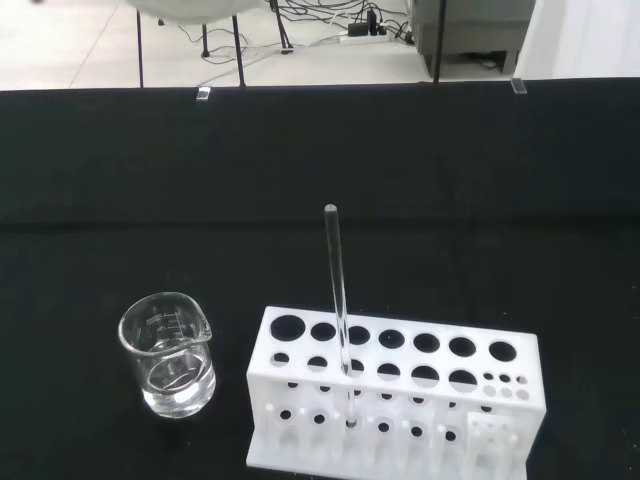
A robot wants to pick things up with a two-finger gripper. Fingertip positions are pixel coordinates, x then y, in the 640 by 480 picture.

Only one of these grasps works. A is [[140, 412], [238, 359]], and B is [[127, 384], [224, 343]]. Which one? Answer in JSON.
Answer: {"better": "B", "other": "slips"}

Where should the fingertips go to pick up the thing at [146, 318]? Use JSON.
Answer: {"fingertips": [[113, 361], [219, 326]]}

